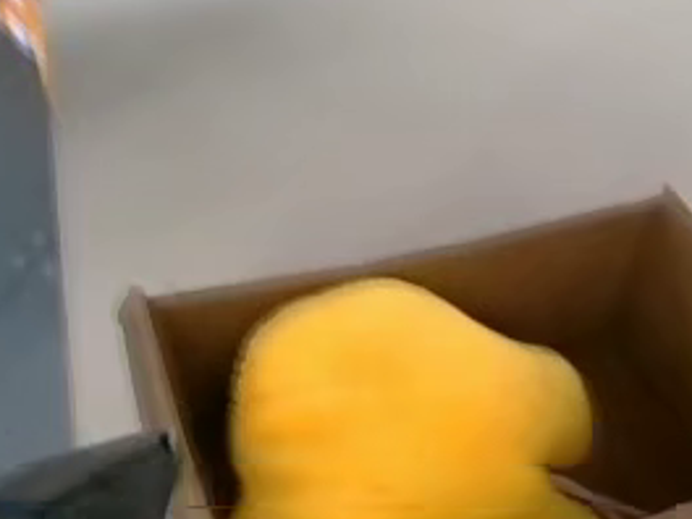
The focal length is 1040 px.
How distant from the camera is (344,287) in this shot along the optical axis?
0.818 feet

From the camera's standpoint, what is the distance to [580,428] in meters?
0.238

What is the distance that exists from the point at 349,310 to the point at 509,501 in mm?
56

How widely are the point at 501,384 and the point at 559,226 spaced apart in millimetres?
53

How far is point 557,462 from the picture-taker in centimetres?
23.2

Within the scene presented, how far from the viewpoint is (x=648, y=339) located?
0.914ft

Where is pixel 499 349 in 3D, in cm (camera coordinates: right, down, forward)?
(3.5, 2.1, 23.8)

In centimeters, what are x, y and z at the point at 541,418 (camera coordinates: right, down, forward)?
(4.4, 3.5, 22.9)

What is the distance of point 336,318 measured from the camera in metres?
0.236

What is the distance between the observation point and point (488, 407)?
0.739ft

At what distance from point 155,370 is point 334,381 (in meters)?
0.040

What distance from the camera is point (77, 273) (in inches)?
12.84

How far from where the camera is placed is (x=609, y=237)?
0.269 m

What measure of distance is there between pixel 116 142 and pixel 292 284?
5.63 inches

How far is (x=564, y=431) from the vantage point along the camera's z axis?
0.233m

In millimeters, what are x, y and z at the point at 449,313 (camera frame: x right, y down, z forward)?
(25, 12, 244)
